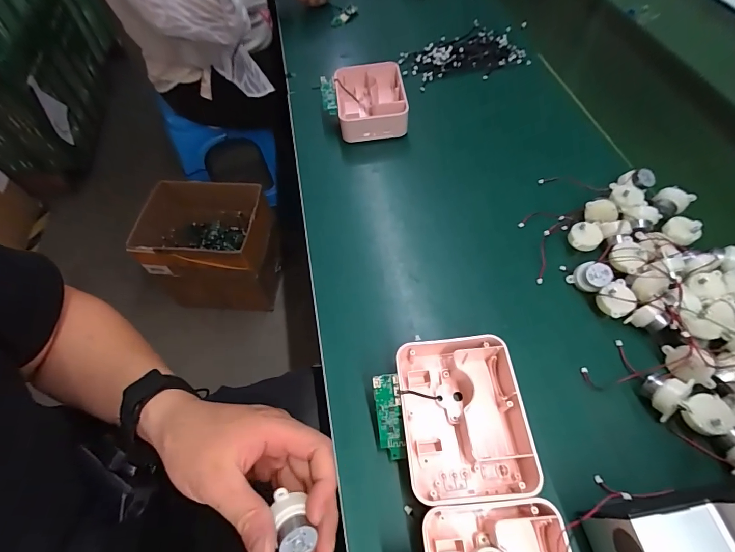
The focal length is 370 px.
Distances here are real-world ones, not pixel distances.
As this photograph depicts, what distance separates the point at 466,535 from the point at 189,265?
3.032ft

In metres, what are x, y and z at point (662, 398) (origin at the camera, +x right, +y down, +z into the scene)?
(0.250, 0.104, 0.312)

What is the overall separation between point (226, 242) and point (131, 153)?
63.0 cm

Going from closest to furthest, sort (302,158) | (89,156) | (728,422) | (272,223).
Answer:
(728,422) < (302,158) < (272,223) < (89,156)

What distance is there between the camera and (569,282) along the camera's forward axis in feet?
1.311

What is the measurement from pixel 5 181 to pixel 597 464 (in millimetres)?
1852

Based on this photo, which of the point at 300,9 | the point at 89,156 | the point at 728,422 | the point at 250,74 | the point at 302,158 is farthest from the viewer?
the point at 89,156

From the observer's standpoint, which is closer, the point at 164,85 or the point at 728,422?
the point at 728,422

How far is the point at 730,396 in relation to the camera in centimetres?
31.6

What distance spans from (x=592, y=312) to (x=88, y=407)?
0.494 metres

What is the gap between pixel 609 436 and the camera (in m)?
0.321

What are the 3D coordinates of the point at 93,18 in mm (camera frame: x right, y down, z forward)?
(-1292, -1215, 1736)

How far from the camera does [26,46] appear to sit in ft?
3.998

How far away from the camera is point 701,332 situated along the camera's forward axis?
12.91 inches

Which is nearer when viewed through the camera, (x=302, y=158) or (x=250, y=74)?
(x=302, y=158)

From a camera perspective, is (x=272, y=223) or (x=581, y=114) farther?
(x=272, y=223)

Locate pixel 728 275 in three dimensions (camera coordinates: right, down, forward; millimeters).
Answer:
(359, 0, 366)

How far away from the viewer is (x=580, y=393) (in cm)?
34.4

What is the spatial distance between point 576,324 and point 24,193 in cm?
180.8

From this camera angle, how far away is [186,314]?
1.215 metres

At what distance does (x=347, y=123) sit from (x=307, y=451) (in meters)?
0.422

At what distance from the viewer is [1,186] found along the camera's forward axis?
50.52 inches

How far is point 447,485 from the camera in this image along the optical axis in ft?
1.016
